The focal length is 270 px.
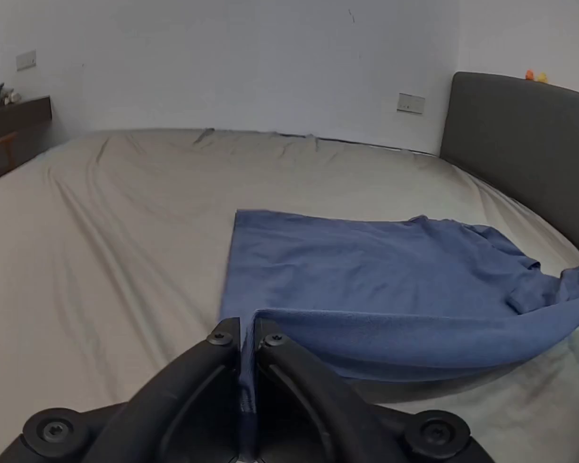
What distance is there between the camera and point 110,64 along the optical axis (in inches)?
36.80

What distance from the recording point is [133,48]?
92.3 cm

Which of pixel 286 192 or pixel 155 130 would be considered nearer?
pixel 286 192

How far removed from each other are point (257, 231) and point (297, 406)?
0.443 metres

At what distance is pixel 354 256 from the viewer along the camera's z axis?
1.525ft

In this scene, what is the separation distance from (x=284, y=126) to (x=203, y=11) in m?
0.695

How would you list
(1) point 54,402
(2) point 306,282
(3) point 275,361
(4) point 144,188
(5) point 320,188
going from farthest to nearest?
(5) point 320,188 → (4) point 144,188 → (2) point 306,282 → (1) point 54,402 → (3) point 275,361

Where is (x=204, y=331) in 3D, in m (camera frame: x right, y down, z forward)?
(-0.098, 0.123, 0.302)

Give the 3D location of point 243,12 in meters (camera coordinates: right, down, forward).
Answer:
(-0.172, -0.986, 0.931)

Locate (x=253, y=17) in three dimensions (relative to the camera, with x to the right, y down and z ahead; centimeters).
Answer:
(-12.9, -96.3, 95.1)

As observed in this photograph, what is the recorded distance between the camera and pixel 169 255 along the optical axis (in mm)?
409

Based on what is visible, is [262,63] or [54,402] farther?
[262,63]

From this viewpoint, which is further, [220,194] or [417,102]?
[417,102]

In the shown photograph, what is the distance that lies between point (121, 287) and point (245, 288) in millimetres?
179

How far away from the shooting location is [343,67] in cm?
113.2

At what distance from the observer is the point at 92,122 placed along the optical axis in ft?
3.520

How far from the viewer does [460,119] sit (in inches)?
46.48

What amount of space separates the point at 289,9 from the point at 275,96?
0.439 metres

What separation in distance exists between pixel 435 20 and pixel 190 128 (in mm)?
1454

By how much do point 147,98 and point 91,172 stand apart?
65.0 cm

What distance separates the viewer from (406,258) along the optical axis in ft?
1.552

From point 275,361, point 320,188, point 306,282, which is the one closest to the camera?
point 275,361

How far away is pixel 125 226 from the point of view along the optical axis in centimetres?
45.5
